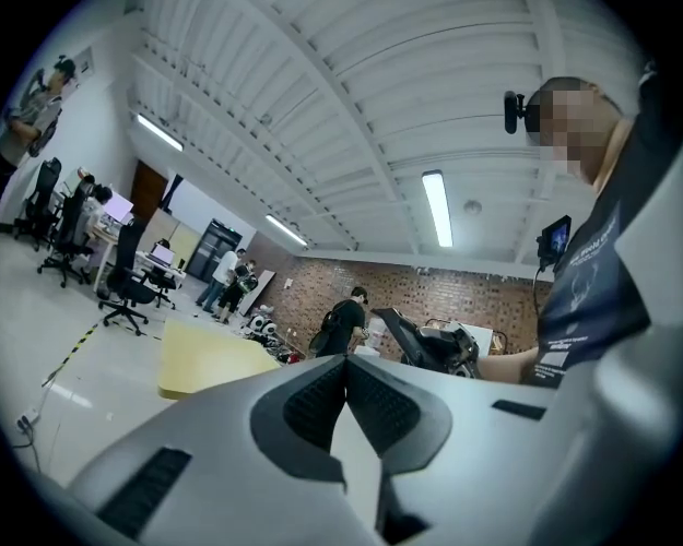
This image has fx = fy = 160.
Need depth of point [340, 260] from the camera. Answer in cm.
398.2

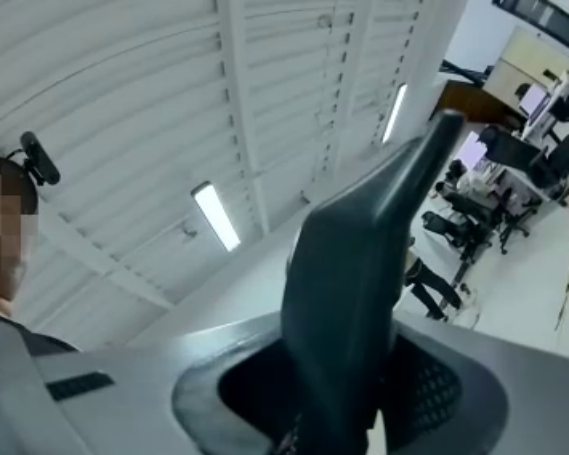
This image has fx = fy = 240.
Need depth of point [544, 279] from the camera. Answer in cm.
123.2

